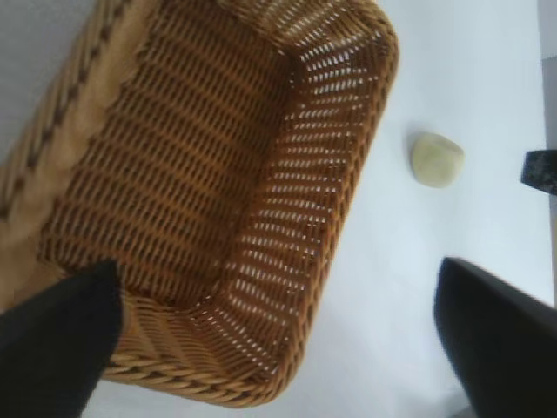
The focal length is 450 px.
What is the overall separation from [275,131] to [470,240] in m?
0.320

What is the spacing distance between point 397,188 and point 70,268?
326mm

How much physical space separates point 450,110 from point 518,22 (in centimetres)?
20.5

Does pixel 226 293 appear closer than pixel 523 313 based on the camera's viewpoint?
No

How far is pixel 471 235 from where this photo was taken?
0.554 meters

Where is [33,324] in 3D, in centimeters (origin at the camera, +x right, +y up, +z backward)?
(-4.7, -2.4, -8.4)

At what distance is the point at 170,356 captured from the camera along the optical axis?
0.780 feet

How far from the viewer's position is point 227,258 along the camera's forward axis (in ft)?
1.098

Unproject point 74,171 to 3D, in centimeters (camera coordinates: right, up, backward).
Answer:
(-12.7, 1.6, -27.5)

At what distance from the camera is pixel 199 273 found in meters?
0.322

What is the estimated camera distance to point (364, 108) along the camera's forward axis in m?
0.325

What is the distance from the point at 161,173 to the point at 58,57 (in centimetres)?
9.7

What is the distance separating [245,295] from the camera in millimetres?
316

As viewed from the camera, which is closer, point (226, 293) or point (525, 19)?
point (226, 293)

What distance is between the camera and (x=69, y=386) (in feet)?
0.317

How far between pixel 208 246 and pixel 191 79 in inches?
4.69

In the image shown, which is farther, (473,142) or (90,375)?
(473,142)

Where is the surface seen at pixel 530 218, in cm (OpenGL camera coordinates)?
(34.6, -3.0, -63.6)

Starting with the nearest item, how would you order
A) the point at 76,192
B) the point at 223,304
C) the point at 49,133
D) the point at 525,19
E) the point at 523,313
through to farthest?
1. the point at 523,313
2. the point at 49,133
3. the point at 76,192
4. the point at 223,304
5. the point at 525,19

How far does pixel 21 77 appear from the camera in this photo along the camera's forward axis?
279 mm

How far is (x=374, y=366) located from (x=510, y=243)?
0.923ft

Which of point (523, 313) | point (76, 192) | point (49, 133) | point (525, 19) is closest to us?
point (523, 313)

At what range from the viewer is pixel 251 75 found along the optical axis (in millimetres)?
346
